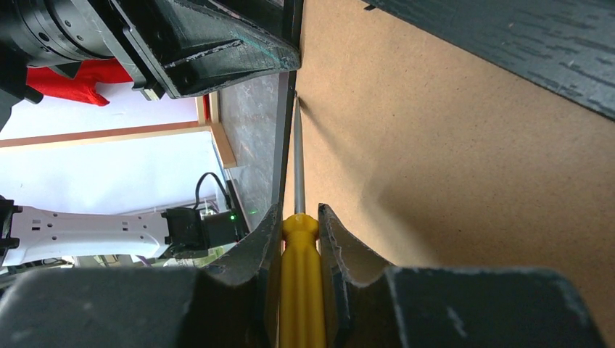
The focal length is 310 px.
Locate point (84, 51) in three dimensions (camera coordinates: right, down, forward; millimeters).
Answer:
(-141, -79, 198)

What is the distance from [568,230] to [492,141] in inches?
1.08

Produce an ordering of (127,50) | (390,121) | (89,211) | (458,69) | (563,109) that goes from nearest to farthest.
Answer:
1. (563,109)
2. (458,69)
3. (390,121)
4. (127,50)
5. (89,211)

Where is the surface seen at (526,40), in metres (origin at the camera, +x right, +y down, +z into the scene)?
(0.050, -0.030, 0.070)

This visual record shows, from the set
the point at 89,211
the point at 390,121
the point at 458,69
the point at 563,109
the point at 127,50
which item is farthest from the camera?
the point at 89,211

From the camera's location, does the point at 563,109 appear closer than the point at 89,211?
Yes

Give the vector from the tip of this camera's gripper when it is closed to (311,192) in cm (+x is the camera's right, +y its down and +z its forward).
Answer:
(0.5, -0.5, 6.1)

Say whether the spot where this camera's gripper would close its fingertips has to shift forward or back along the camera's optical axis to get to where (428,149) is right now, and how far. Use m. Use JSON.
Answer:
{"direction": "back", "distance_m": 0.043}

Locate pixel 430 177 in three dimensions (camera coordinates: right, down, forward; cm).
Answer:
(4.3, 0.1, 10.8)

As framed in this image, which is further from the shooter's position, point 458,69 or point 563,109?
point 458,69

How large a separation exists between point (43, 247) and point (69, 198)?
464 millimetres

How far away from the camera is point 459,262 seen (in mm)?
102

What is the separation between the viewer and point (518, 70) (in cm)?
7.2

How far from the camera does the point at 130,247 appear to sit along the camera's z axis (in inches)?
18.94

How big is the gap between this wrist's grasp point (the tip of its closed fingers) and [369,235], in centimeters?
3.5

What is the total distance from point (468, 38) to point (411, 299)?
0.078 meters

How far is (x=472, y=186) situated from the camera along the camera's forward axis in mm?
93

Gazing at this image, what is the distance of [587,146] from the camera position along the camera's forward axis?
6.5 cm

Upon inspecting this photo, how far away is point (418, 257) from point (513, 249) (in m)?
0.041

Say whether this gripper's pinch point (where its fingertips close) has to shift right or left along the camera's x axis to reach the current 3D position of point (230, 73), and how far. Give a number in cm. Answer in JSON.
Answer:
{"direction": "left", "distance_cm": 4.6}

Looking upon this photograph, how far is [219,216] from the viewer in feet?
1.917

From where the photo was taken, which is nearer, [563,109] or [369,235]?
[563,109]

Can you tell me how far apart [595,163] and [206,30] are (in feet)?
0.587

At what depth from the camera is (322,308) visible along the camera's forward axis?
10.0 cm

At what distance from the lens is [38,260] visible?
0.436 metres

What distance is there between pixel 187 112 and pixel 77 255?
0.408 meters

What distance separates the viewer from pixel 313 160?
199 millimetres
